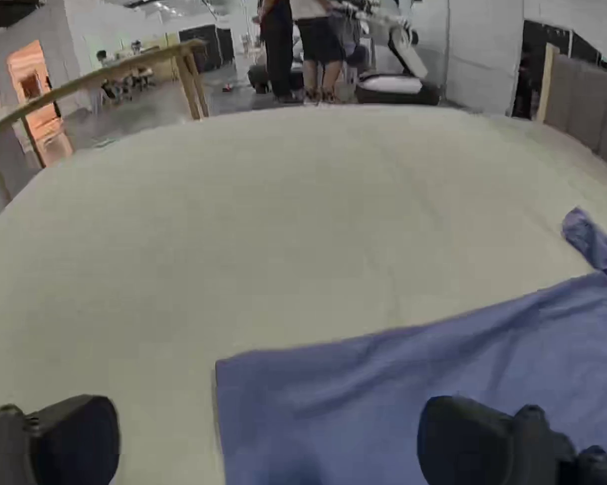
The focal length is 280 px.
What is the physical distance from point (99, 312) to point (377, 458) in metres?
0.284

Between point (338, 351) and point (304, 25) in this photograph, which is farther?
point (304, 25)

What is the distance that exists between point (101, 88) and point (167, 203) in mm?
6834

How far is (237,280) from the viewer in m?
0.267

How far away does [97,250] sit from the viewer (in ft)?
1.038

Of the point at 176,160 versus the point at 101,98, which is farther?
the point at 101,98

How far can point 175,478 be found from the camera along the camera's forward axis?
0.126m

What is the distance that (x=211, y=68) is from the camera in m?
6.064

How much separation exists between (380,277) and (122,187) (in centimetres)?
48.4

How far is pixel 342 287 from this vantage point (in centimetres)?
25.7

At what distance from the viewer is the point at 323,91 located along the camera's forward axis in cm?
239.1

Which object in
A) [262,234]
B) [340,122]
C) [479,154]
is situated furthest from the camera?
[340,122]

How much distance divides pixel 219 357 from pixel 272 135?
0.519 m

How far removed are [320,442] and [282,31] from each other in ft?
9.717

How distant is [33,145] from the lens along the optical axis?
1573mm

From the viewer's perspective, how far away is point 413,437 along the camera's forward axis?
0.484 ft

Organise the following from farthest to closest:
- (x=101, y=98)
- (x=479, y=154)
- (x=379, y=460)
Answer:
(x=101, y=98), (x=479, y=154), (x=379, y=460)

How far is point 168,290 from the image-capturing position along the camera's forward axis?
0.258 meters

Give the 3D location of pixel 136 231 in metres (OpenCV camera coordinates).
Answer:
(-0.229, -0.019, 0.344)

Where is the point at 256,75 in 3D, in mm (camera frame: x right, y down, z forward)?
(-519, -2052, 3061)

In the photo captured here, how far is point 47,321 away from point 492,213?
0.591 meters

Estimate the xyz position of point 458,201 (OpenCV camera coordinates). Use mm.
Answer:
(225, -61, 372)
